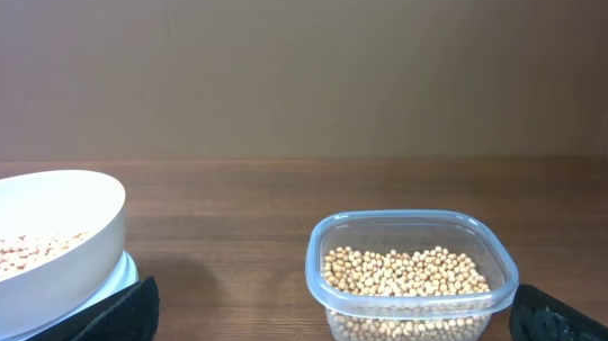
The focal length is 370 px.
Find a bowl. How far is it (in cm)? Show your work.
Location: (432, 323)
Opposite edges: (306, 280), (518, 280)
Apparent size = 518 - 306 = 212 px
Real size ≈ 15.3 cm
Distance = focal length × real size / apparent size = 370 × 15.3 / 212 = 26.7 cm
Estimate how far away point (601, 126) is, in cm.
63.5
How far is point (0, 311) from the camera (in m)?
0.229
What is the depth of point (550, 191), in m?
0.533
